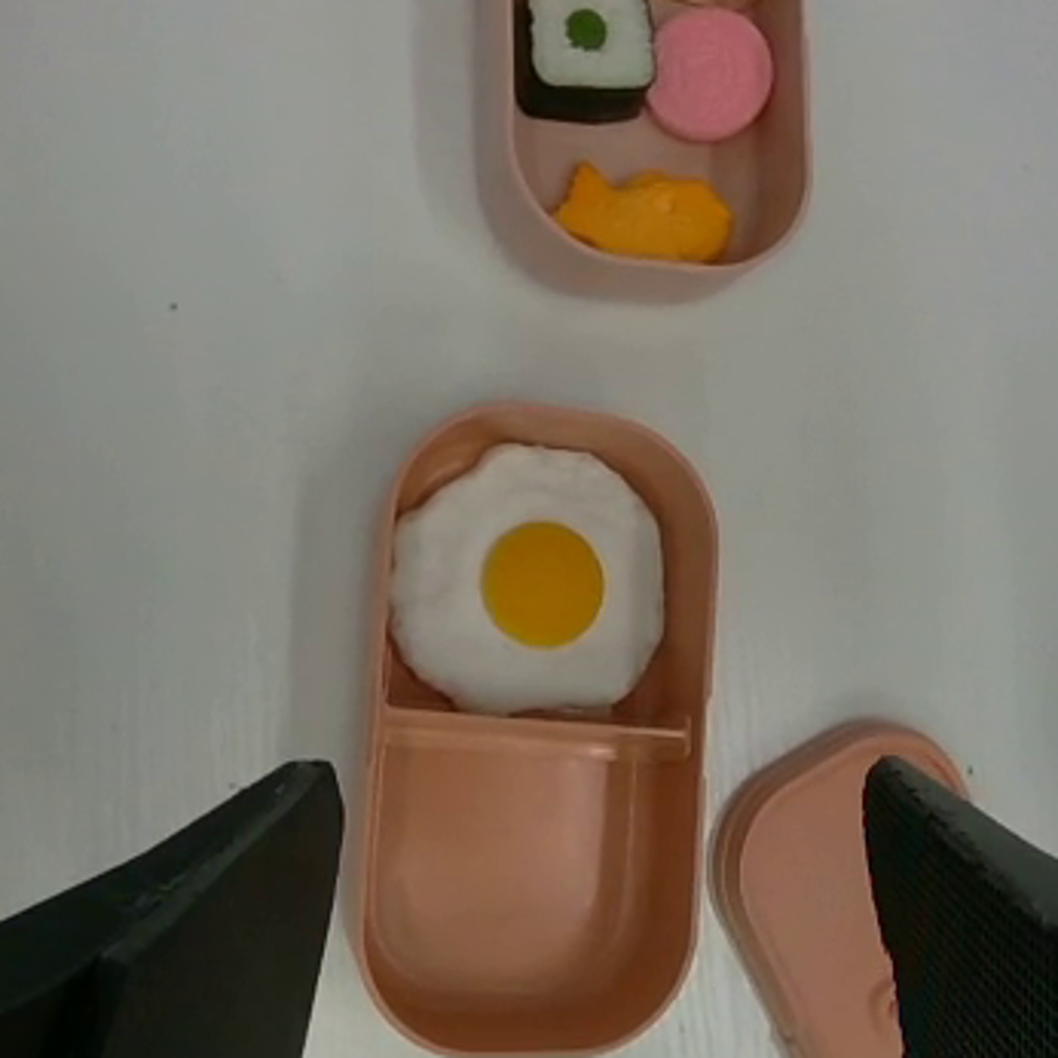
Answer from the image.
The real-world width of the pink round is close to 3.9 centimetres.
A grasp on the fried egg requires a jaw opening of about 8.6 centimetres.
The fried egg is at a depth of 37.5 centimetres.
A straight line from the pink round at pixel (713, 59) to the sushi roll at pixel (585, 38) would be 4.6 centimetres long.
